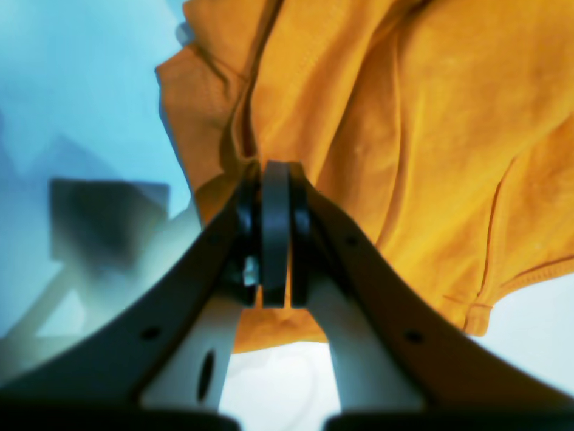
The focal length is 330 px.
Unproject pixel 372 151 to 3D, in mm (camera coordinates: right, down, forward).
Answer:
(41, -31, 163)

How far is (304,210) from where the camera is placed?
0.09 metres

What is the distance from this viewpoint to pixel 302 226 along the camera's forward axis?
9.1 centimetres

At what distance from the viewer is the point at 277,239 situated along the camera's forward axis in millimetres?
90

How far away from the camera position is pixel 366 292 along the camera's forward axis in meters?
0.07

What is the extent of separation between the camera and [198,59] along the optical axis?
147mm

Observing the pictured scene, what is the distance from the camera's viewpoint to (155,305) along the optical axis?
0.208 ft

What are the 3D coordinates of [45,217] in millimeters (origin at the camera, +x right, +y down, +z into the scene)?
(-111, 1, 150)

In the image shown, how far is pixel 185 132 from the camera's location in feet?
0.51

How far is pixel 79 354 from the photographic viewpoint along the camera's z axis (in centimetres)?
5.1

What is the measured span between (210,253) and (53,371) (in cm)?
3.8
